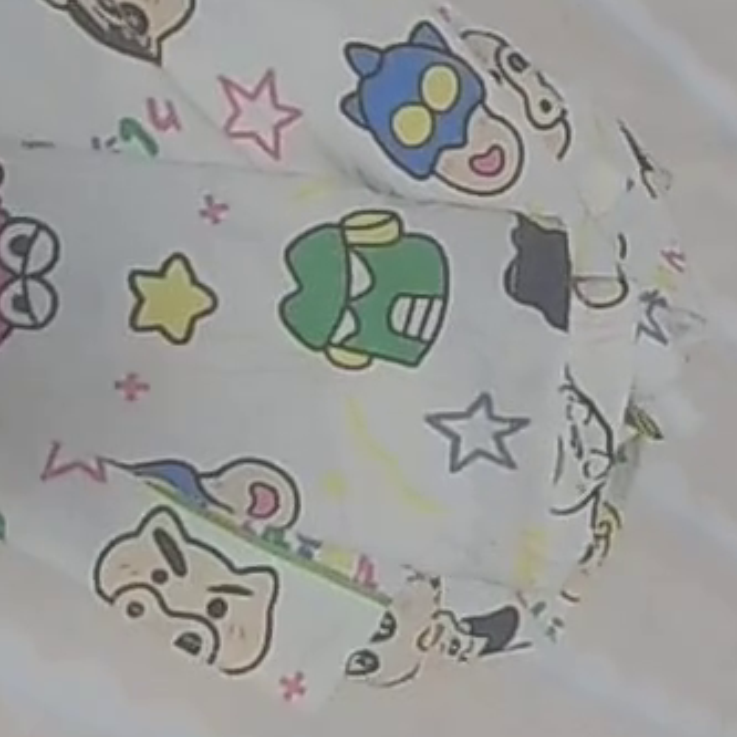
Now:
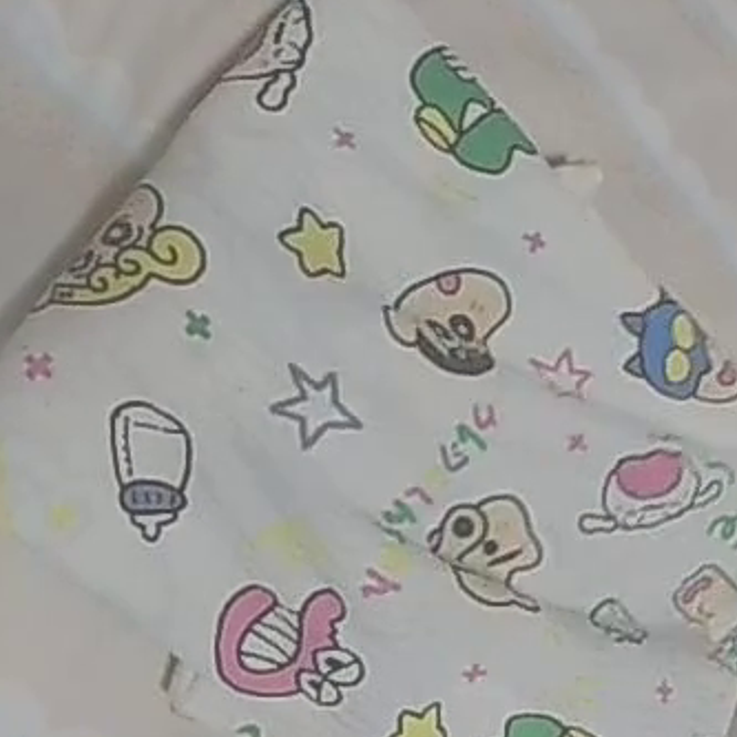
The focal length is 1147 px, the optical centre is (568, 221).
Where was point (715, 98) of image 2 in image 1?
out of view
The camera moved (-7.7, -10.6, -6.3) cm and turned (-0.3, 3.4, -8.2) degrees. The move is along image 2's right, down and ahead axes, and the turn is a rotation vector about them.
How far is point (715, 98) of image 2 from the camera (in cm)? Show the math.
Match in image 1: out of view, so can't triangulate
Depth by eye ≈ 50.2 cm
